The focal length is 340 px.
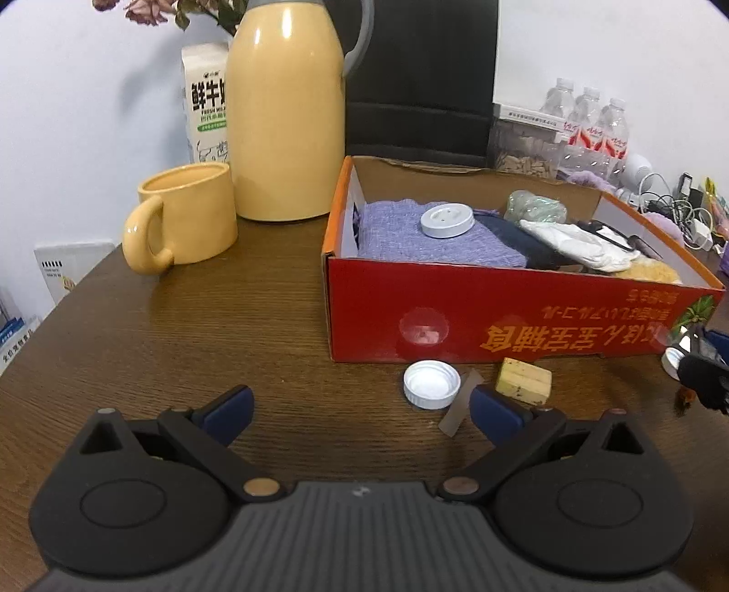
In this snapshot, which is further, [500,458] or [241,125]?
[241,125]

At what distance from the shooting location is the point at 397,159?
1.497ft

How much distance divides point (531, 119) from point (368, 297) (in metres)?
0.382

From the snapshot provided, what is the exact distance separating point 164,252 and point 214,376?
152 mm

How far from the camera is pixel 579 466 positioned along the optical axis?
0.186ft

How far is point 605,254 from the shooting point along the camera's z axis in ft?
0.670

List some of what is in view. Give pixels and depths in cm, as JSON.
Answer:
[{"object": "wooden table", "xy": [228, 346], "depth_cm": 20.6}]

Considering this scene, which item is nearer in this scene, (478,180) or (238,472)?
(238,472)

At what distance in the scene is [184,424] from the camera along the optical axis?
0.081 metres

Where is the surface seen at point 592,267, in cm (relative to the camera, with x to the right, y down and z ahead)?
(16.4, -2.6, 20.2)

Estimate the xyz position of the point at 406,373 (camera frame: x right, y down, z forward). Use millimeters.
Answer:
(23, 36, 176)

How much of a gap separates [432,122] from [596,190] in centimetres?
24.0

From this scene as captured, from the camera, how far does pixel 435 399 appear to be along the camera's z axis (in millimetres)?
160

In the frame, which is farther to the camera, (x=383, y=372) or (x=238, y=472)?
(x=383, y=372)

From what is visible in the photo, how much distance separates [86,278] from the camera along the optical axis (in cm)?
26.9

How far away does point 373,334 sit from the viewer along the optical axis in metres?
0.180

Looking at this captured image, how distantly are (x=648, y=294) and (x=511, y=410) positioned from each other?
0.148 metres

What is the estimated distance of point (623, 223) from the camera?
0.301 meters
